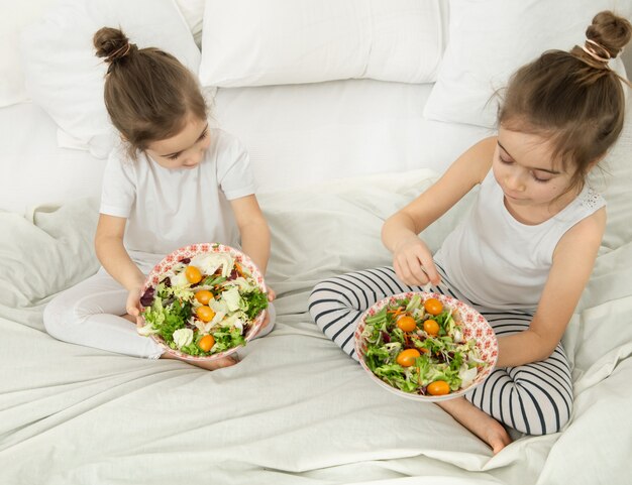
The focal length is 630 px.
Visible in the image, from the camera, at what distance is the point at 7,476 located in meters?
1.01

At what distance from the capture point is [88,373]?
1191 mm

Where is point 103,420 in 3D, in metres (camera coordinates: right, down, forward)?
(-0.37, 0.31, 1.09)

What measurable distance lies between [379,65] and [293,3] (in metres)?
0.30

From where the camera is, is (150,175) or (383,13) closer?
(150,175)

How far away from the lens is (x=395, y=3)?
181 centimetres

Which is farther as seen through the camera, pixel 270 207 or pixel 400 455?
pixel 270 207

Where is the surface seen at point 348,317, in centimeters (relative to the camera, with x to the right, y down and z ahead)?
(7, 15, 128)

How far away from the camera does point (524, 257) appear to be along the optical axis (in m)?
1.27

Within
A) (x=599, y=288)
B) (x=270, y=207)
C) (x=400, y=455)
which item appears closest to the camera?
(x=400, y=455)

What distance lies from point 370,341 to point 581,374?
18.1 inches

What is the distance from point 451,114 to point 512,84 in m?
0.71

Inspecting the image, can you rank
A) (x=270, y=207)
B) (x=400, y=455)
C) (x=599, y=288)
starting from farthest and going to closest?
(x=270, y=207), (x=599, y=288), (x=400, y=455)

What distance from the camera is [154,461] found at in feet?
3.39

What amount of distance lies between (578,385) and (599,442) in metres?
0.18

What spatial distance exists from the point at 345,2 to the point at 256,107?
1.28ft

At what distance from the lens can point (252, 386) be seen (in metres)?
1.18

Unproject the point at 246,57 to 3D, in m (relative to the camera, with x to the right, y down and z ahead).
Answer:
(-0.19, -0.52, 1.77)

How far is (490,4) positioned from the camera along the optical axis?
1617 mm

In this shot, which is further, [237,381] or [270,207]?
[270,207]

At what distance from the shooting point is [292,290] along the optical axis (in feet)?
4.78

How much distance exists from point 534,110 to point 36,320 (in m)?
1.06

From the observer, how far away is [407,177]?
1664 millimetres
